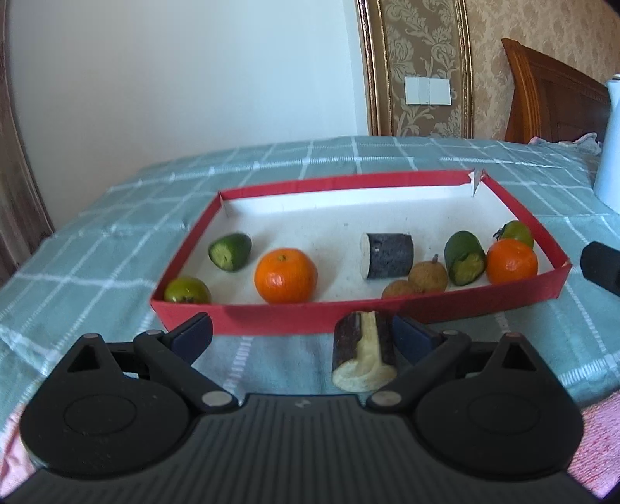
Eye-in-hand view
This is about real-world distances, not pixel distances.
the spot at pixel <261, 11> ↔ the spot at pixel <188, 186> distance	60.8 cm.
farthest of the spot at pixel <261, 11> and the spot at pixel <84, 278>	The spot at pixel <261, 11>.
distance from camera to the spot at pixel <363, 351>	13.1 cm.
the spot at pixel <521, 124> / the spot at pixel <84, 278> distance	129.1 cm.
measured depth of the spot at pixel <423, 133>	81.6 cm.
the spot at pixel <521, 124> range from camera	77.6 cm.
